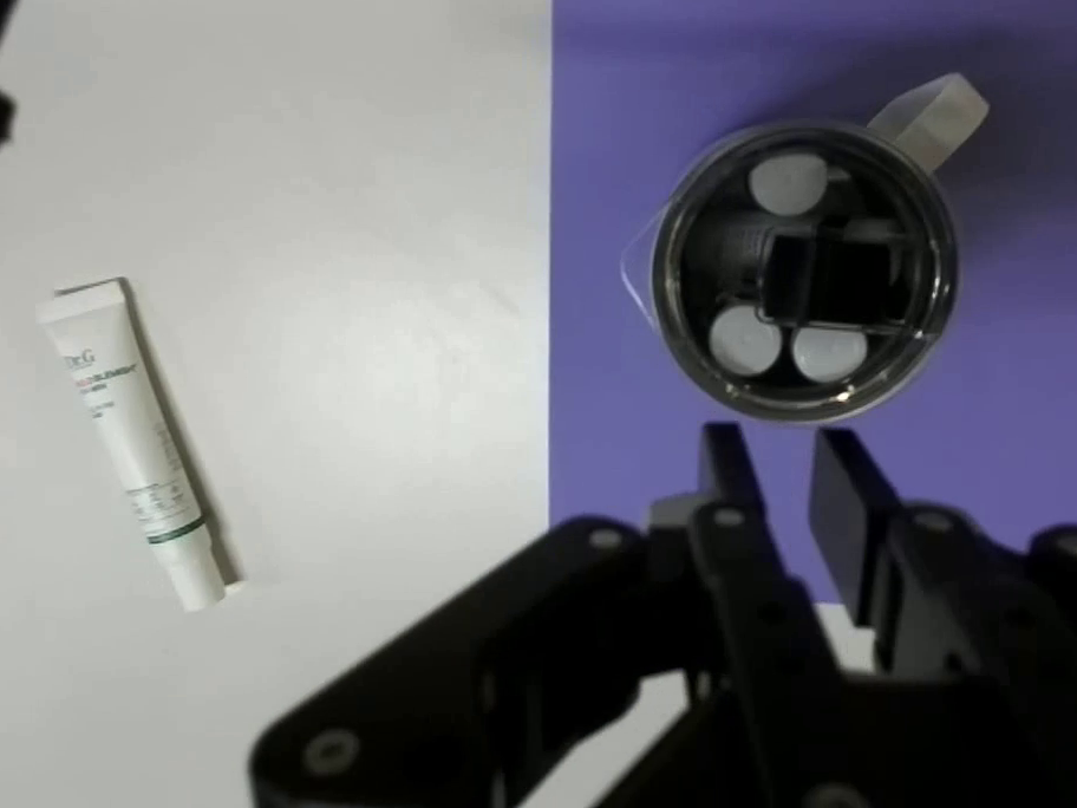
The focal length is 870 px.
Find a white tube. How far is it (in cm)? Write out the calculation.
Location: (135, 443)
Opposite edges: (74, 292), (222, 597)
Size in the image = √((222 - 74)² + (597 - 292)²) = 339 px
Real size ≈ 14.2 cm
Depth = focal length × real size / size in the image = 870 × 14.2 / 339 = 36.4 cm
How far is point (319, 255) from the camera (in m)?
0.348
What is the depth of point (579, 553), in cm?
11.6
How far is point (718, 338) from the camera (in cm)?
25.2
